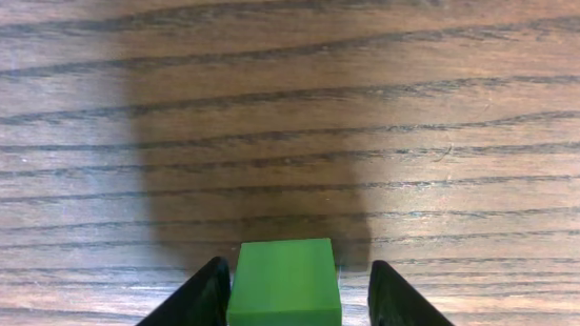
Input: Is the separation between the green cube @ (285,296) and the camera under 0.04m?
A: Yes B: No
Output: B
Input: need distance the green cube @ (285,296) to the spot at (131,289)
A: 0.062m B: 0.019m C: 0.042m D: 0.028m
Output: A
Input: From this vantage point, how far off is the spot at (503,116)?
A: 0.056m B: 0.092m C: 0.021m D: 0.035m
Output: B
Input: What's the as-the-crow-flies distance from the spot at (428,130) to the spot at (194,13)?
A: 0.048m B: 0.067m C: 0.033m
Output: B
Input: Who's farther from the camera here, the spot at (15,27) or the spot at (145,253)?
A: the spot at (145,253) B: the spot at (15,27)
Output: A
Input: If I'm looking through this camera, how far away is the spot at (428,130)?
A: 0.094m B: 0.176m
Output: A
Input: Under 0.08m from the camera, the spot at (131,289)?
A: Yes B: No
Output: B
